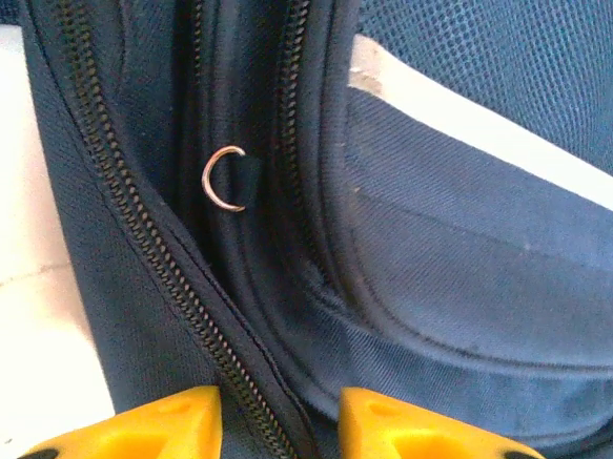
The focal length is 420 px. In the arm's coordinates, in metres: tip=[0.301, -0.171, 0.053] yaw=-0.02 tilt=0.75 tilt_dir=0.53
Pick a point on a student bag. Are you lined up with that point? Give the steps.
Student bag: pixel (446, 272)
Going straight down, the gripper lands at: (281, 405)
Offset right in the image ~ 0.043 m
Offset up in the image ~ 0.028 m
Image right, in the arm's axes = (cos(yaw), sin(yaw)) = (cos(-0.02), sin(-0.02)) = (1.000, -0.020)
Image up, in the arm's axes = (-sin(yaw), cos(yaw)) = (0.020, 1.000)
Move = offset right * image right + offset up * image up = 0.043 * (1.000, -0.020) + 0.028 * (0.020, 1.000) = (0.044, 0.027) m
Goal = tip + move = (0.301, -0.171) + (0.044, 0.027) = (0.345, -0.144) m
Length of the move = sqrt(0.044**2 + 0.027**2) = 0.052 m
Lined up (within 0.02 m)? 0.052 >= 0.02, so no
